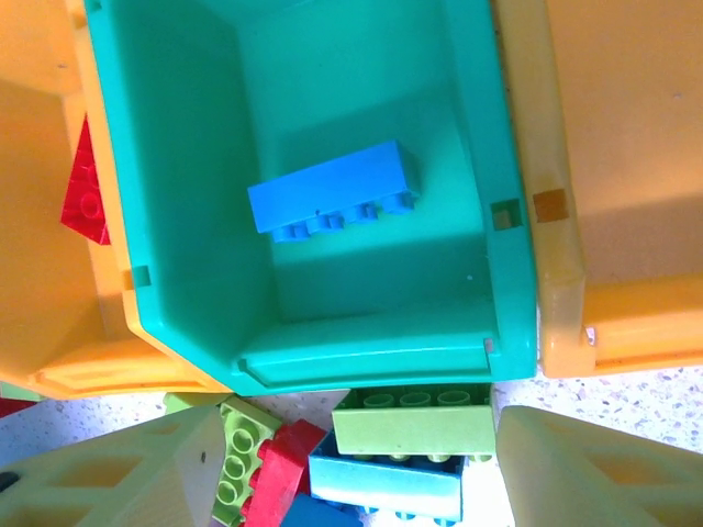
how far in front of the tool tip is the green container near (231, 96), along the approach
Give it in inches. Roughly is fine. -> For the fingertips to be even with the green container near (231, 96), the arm must advance 5 inches.
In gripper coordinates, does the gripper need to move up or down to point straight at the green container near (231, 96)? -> In the tool frame, the vertical direction toward the green container near (231, 96) is up.
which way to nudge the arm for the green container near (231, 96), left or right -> To center on the green container near (231, 96), the arm must translate left.
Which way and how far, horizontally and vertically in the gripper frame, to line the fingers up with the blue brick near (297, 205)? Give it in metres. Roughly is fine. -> The alignment correction needed for the blue brick near (297, 205) in the gripper's own frame is 0.02 metres left and 0.02 metres up.
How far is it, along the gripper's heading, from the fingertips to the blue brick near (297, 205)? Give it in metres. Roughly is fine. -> The along-axis distance from the fingertips to the blue brick near (297, 205) works out to 0.09 metres.
